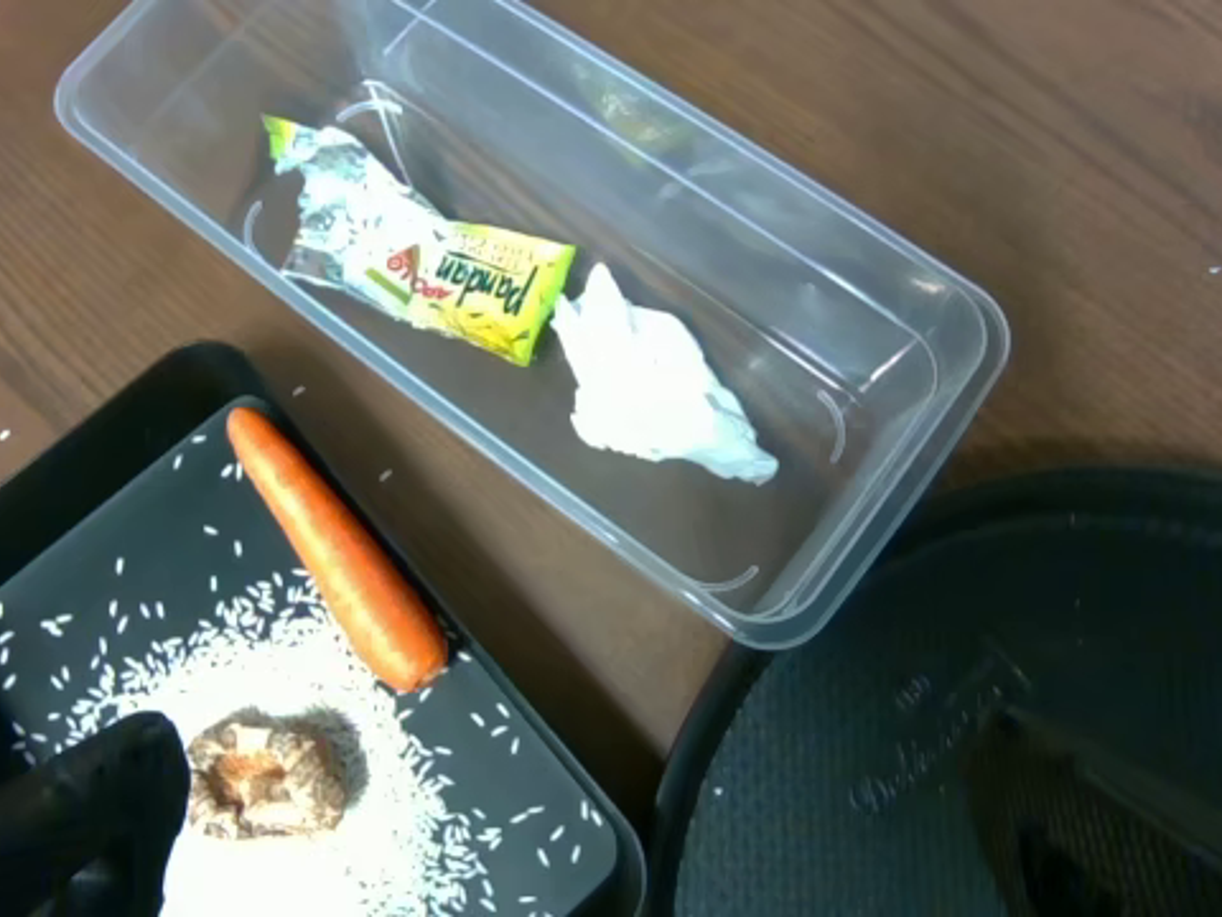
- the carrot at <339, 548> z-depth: 31.8 centimetres
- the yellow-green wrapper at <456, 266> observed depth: 35.0 centimetres
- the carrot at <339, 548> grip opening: 2.7 centimetres
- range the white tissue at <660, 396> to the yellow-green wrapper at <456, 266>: 10.6 centimetres
